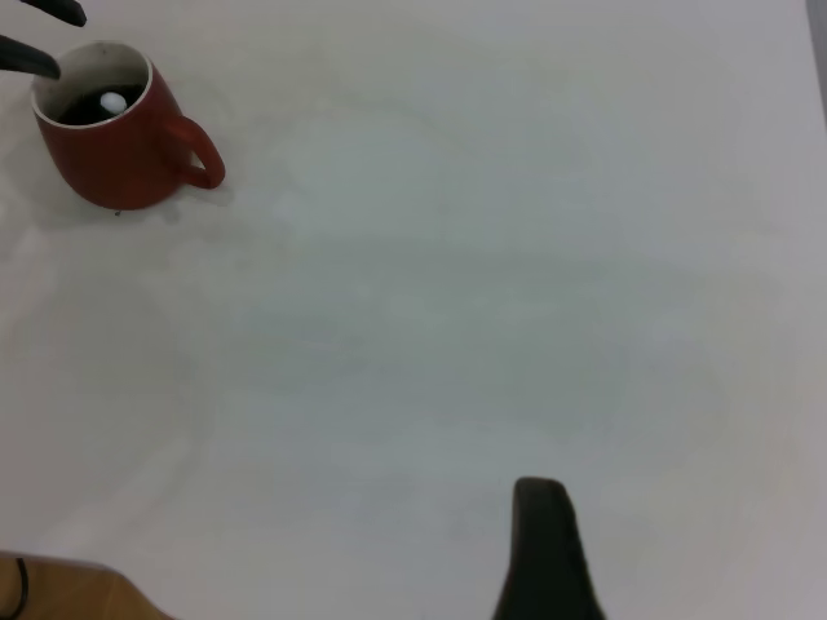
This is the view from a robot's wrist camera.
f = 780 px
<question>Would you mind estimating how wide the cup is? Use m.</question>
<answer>0.098 meters.</answer>
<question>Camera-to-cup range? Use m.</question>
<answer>0.530 meters.</answer>
